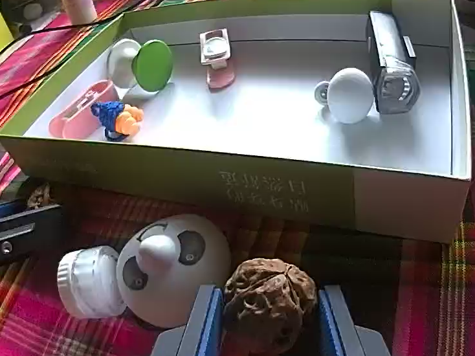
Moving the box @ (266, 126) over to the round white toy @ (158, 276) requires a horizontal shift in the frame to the left.
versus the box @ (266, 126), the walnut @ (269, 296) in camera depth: closer
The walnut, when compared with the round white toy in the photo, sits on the right.
